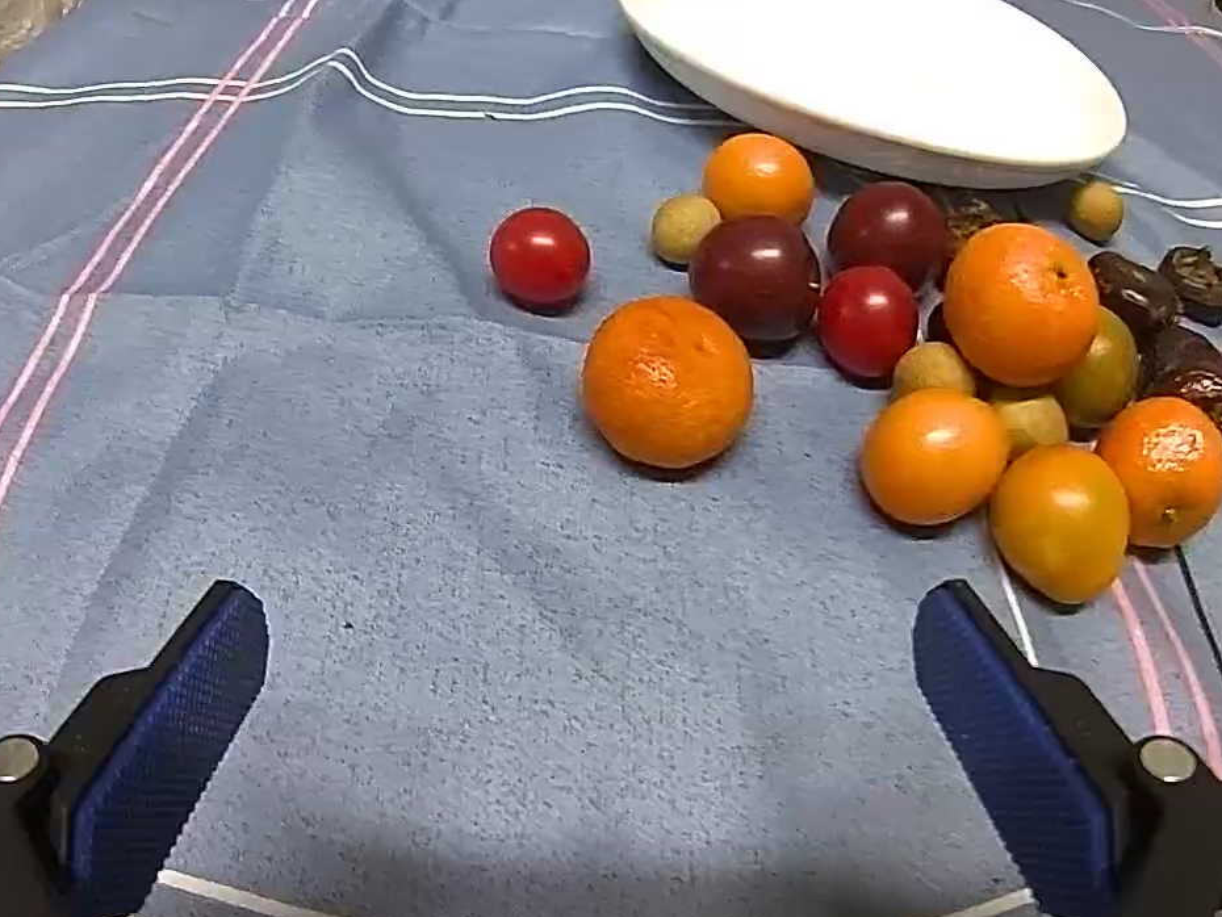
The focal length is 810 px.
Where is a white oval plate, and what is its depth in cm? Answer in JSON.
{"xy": [884, 65], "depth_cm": 37.7}
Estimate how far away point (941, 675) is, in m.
0.101
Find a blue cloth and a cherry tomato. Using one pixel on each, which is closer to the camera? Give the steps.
Blue cloth: at (593, 871), depth ≈ 13.7 cm
Cherry tomato: at (534, 255), depth ≈ 23.3 cm
Comparison: 13.7 < 23.3
Closer to the camera: blue cloth
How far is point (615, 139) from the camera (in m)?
0.314
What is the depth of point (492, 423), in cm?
21.3
